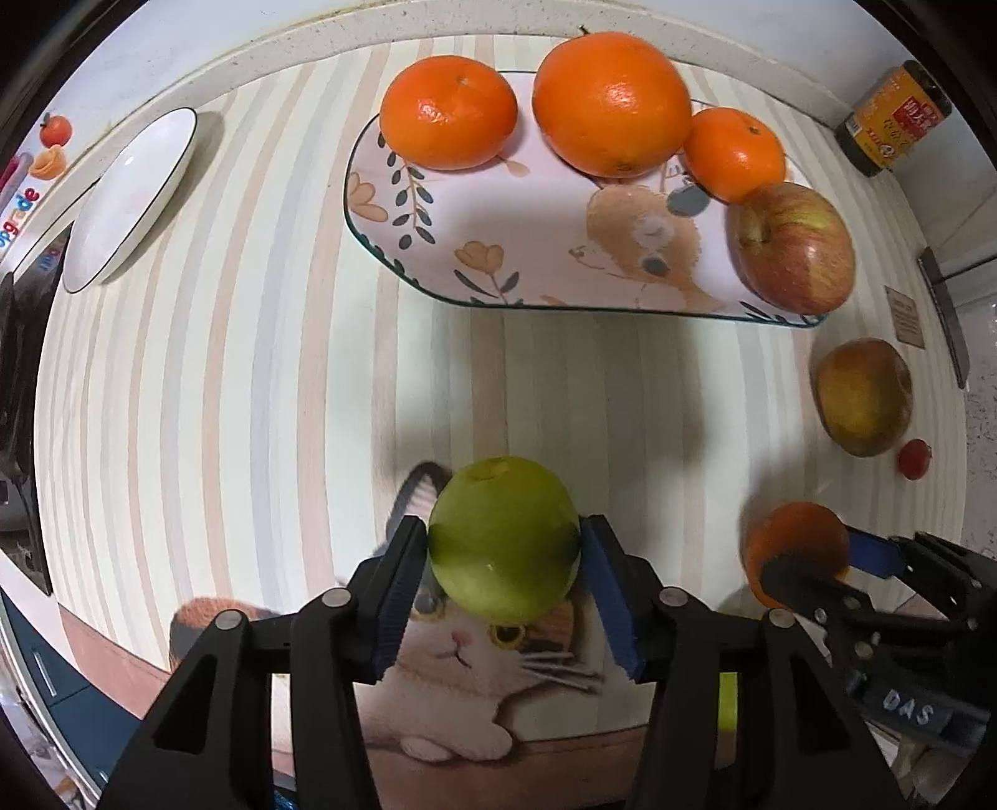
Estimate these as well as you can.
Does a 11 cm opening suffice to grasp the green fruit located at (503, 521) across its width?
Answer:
yes
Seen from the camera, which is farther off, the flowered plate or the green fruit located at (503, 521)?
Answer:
flowered plate
